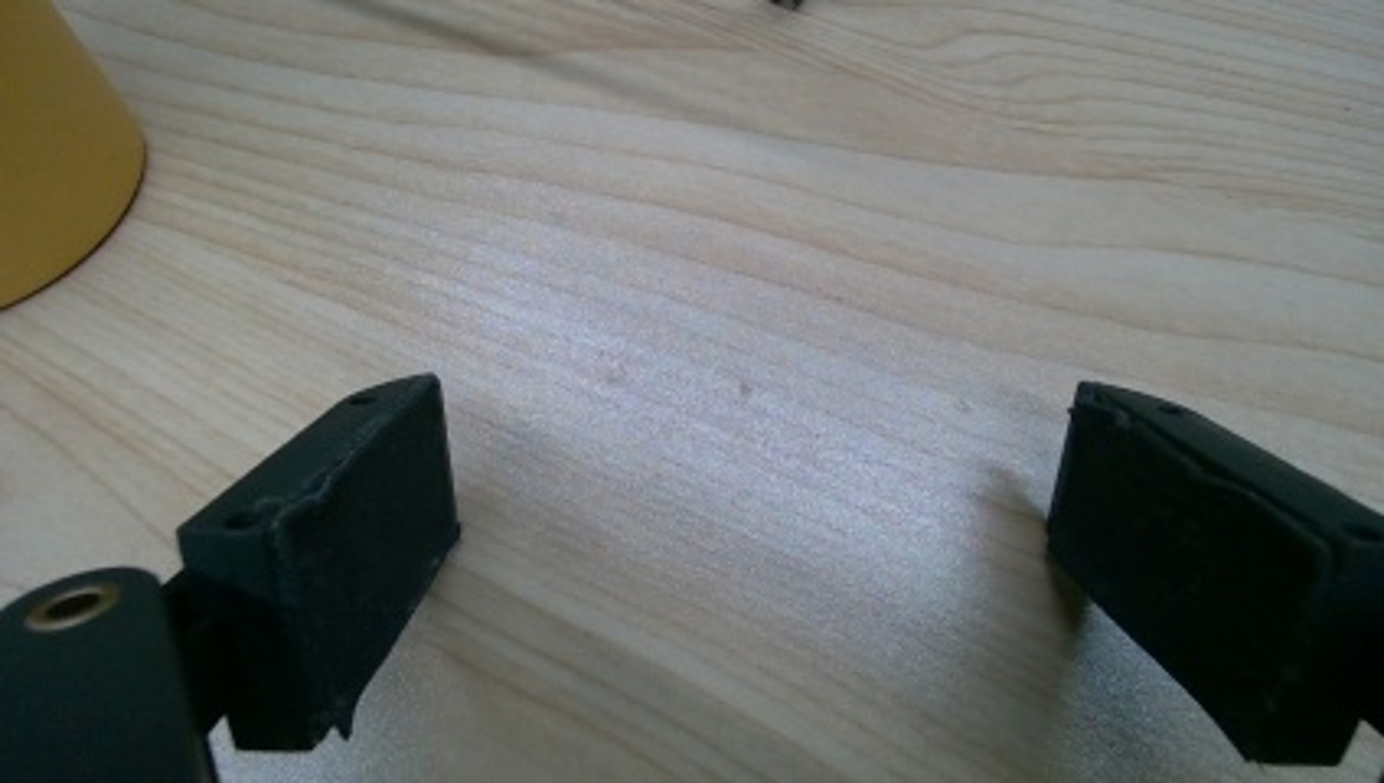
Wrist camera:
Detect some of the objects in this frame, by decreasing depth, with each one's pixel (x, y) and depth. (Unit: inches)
yellow cylindrical object: [70, 148]; 4.5 in
small black object: [1245, 575]; 2.7 in
small black object: [298, 582]; 2.6 in

